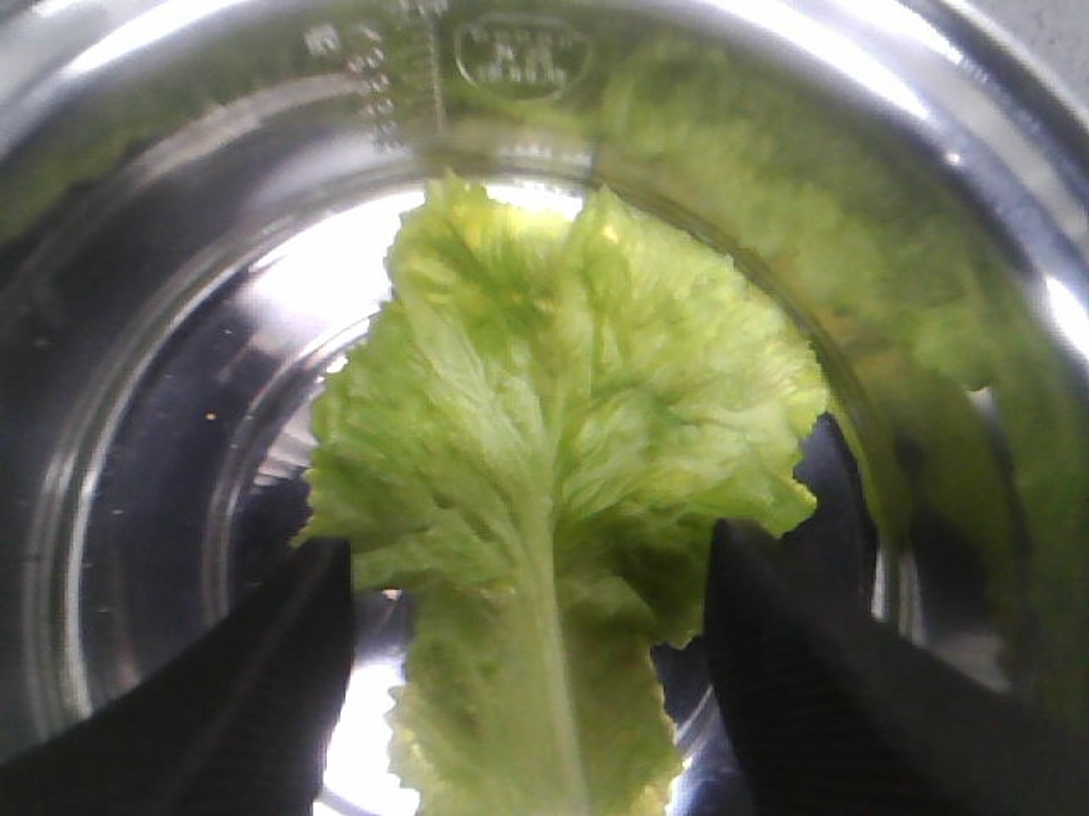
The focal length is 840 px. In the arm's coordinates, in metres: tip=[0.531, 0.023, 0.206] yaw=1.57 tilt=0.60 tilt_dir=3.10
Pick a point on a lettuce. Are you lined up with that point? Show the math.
Lettuce: at (569, 391)
Spot straight below the gripper: (525, 579)
Offset right in the picture ≈ 0.006 m
Offset up in the picture ≈ 0.028 m
Picture right, in the arm's axes = (cos(yaw), sin(yaw)) = (cos(1.57), sin(1.57)) = (0.001, 1.000)
Picture up, in the arm's axes = (-sin(yaw), cos(yaw)) = (-1.000, 0.001)
Move = offset right · picture right + offset up · picture up = 0.006 · (0.001, 1.000) + 0.028 · (-1.000, 0.001) = (-0.028, 0.006) m
Target = tip + move = (0.531, 0.023) + (-0.028, 0.006) = (0.503, 0.029) m
Distance to move = √((-0.028)² + 0.006²) = 0.029 m
Lined up (within 0.02 m)? 0.029 ≥ 0.02, so no
